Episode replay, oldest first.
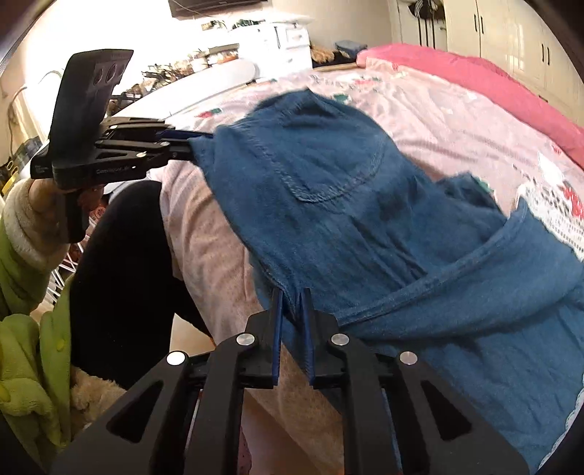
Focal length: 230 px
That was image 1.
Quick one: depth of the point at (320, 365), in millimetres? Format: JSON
{"result_mm": 66}
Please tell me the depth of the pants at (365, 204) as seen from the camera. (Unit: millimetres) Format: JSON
{"result_mm": 127}
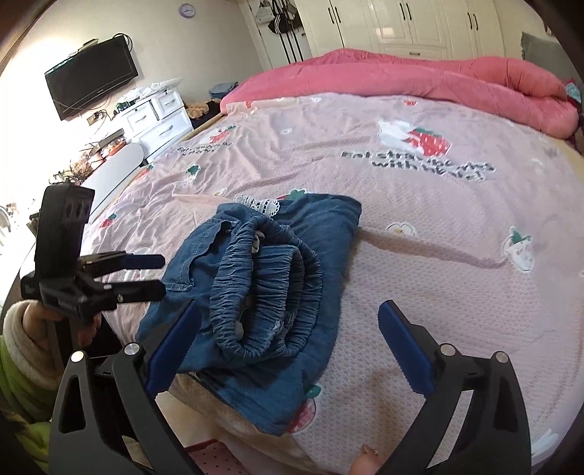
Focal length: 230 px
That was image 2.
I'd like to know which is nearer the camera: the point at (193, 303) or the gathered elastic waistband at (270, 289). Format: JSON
{"result": "point at (193, 303)"}
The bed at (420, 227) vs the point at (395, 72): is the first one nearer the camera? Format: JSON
{"result": true}
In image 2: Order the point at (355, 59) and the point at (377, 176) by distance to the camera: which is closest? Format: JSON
{"result": "point at (377, 176)"}
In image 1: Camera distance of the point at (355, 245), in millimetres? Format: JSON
{"result_mm": 121}
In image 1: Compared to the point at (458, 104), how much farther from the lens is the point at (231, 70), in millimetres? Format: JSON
{"result_mm": 701}
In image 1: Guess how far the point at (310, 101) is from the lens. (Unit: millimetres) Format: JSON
{"result_mm": 173}
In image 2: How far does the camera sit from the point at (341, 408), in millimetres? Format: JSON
{"result_mm": 125}
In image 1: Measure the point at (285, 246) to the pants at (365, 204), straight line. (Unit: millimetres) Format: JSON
{"result_mm": 53}
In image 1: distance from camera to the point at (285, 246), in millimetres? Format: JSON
{"result_mm": 125}
